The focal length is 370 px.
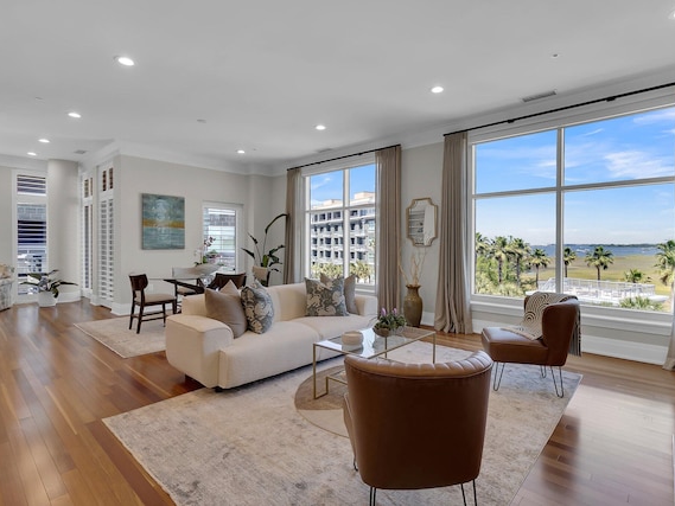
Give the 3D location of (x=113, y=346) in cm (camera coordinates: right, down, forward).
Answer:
(-278, 116, 461)

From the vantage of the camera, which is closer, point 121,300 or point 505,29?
point 505,29

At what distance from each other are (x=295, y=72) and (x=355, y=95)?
0.91 m

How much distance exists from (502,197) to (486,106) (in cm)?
131

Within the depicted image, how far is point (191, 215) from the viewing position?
7.63m

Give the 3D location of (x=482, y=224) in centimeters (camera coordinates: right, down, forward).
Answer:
(219, -43, 558)

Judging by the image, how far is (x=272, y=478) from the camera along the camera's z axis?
2092 mm

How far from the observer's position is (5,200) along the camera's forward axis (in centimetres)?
775

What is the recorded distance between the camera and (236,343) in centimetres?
334

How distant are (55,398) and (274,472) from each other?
7.30 ft

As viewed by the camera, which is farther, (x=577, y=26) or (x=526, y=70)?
(x=526, y=70)

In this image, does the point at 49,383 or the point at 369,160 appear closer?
the point at 49,383

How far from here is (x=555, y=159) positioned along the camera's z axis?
15.9 feet

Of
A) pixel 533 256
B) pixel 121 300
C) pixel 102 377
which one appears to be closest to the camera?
pixel 102 377

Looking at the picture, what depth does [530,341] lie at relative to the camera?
3352 millimetres

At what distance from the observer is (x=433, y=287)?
5.89 m

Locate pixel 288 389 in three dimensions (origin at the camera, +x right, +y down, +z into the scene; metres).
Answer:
(-0.44, 1.24, 3.35)

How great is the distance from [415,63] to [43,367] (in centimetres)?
493

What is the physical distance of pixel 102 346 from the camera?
465 centimetres

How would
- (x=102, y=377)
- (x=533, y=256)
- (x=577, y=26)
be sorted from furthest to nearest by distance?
(x=533, y=256), (x=102, y=377), (x=577, y=26)

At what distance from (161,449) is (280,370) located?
1294mm

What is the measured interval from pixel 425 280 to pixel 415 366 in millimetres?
4581

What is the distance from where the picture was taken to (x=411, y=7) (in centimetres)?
280
